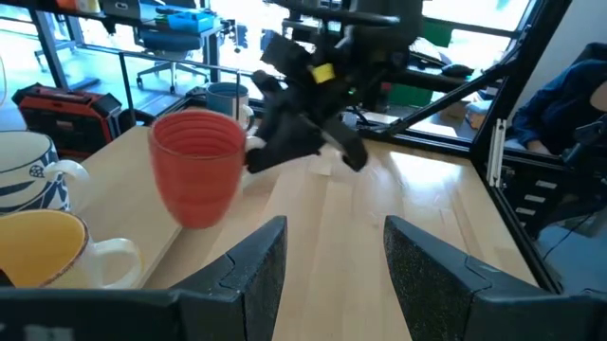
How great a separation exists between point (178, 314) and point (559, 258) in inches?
89.00

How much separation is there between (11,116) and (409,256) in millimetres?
2947

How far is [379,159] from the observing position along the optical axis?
0.689 meters

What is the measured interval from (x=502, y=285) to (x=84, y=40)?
15.024ft

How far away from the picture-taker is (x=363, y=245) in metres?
0.465

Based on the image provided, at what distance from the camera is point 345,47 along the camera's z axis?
0.289 metres

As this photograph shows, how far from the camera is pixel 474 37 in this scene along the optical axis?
10.652 ft

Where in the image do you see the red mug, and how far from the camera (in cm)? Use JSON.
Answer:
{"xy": [197, 164], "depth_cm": 26.1}

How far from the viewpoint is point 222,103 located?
2.016 feet

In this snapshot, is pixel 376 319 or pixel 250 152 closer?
pixel 250 152

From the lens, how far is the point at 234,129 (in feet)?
1.045

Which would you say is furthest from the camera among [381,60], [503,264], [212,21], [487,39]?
[487,39]

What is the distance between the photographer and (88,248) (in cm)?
22.6

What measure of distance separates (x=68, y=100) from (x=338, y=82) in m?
1.914

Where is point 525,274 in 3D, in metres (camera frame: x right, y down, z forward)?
(0.334, 0.153, 0.462)

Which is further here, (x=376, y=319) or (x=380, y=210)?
(x=380, y=210)

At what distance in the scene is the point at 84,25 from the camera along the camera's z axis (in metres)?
3.448

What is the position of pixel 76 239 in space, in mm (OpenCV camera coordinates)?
(-185, 53, 245)
